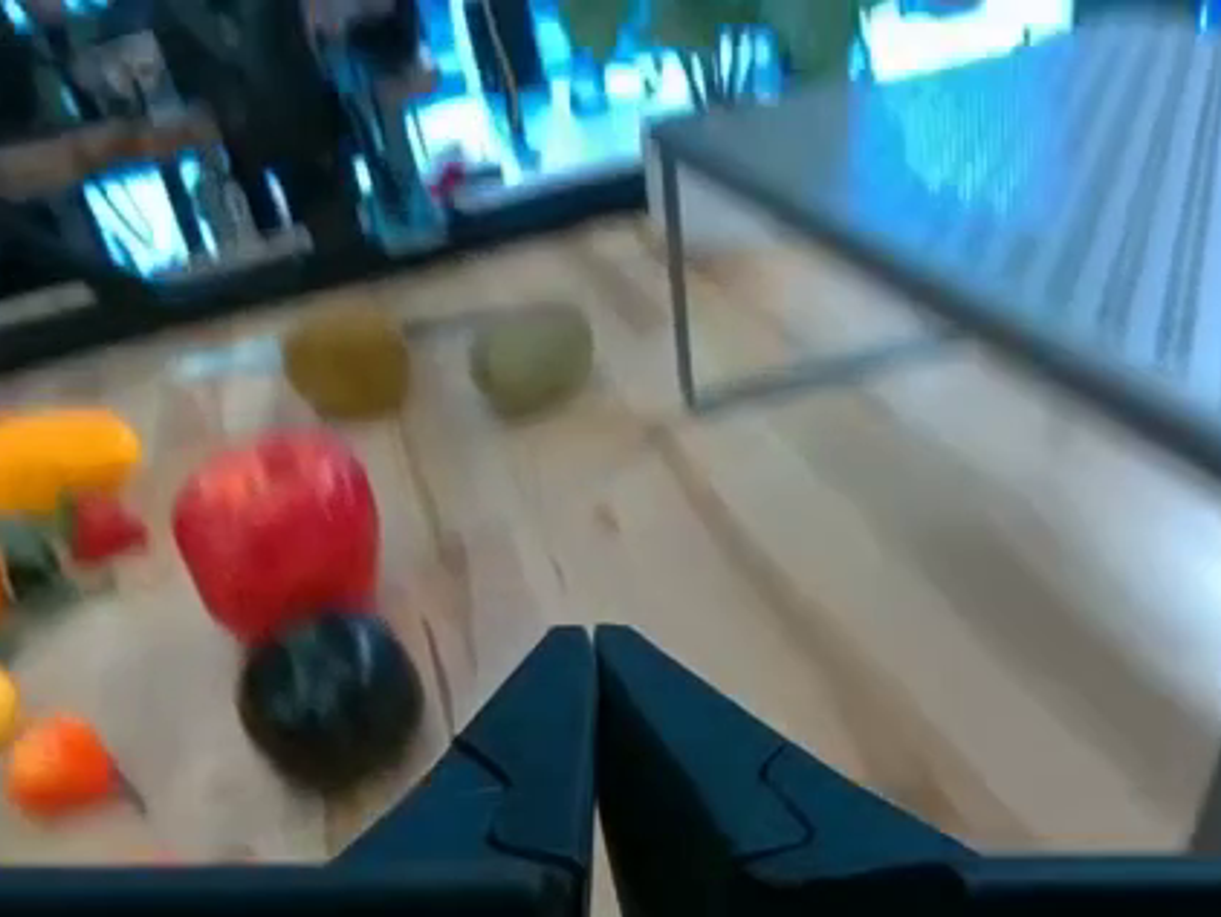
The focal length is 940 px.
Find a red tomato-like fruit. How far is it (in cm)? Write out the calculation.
Pixel: (276, 504)
Opposite edges: (186, 562), (374, 504)
Apparent size = √((374 − 186)² + (562 − 504)²) = 197 px
Real size ≈ 6.9 cm
Depth = focal length × real size ÷ apparent size = 940 × 6.9 ÷ 197 = 32.9 cm
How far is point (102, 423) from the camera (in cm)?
48.0
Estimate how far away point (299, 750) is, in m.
0.279
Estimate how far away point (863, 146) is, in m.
0.307
